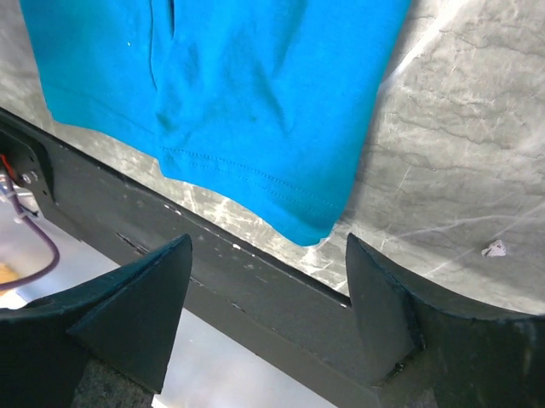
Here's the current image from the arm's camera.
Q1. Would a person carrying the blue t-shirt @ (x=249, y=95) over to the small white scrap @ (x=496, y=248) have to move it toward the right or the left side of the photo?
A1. right

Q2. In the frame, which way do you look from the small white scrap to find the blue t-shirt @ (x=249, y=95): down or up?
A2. up

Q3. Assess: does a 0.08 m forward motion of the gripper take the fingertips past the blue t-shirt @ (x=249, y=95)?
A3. yes

